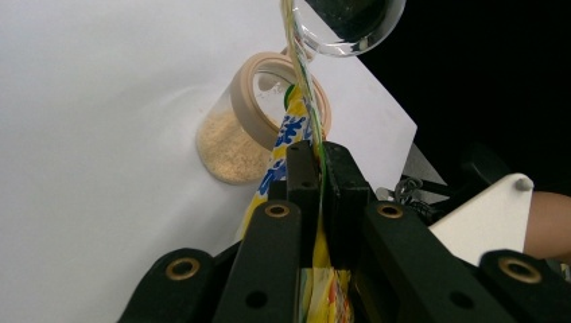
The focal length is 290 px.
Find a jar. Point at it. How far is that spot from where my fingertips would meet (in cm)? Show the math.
Where the fingertips would meet: at (312, 178), depth ≈ 11.2 cm
Jar: at (236, 135), depth ≈ 21.0 cm
Ahead = object depth - fingertip depth = 21.0 - 11.2 = 9.8 cm
Right of the fingertips ≈ -4.5 cm
Down from the fingertips ≈ -2.5 cm
Straight-line distance = sqrt(ahead^2 + right^2 + down^2) = sqrt(9.8^2 + (-4.5)^2 + (-2.5)^2) = 11.1 cm
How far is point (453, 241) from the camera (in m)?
0.11
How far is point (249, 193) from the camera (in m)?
0.27
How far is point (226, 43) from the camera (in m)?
0.33
